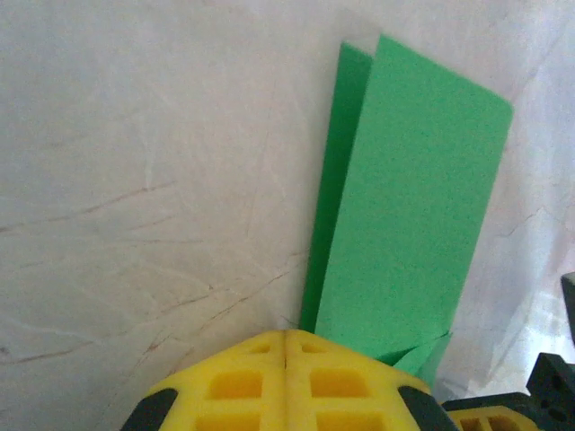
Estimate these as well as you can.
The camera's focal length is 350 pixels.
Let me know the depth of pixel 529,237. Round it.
22cm
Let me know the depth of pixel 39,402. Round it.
6cm
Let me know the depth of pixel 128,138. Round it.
6cm
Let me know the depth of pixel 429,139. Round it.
12cm
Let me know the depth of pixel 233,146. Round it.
8cm
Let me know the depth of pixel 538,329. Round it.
28cm
